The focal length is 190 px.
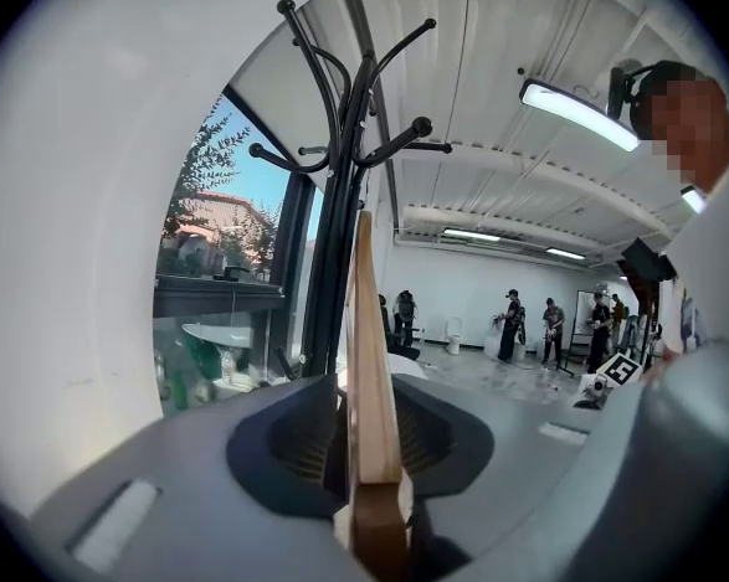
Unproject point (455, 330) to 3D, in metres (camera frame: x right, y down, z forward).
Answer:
(2.009, 0.888, 3.908)

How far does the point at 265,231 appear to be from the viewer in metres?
0.86

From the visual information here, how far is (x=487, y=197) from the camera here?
2401 mm

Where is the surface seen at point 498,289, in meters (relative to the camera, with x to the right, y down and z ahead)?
(3.015, -0.014, 3.729)

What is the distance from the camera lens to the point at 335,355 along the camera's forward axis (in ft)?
0.81

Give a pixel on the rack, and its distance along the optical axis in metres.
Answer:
(340,220), 0.239 metres

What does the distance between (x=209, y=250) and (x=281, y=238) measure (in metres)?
0.42

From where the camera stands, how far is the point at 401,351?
238.2 cm

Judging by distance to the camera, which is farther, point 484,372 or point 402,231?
point 402,231

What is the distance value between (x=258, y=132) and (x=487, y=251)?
4.42m

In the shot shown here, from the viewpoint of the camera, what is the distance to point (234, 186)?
0.63 m

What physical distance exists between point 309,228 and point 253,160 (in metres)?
0.48

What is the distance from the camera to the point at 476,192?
234.5 cm

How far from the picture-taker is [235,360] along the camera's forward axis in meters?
1.03

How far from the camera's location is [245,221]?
0.73 m

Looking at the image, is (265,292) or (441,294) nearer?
(265,292)

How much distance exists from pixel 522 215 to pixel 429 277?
7.332ft

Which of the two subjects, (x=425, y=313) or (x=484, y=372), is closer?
(x=484, y=372)
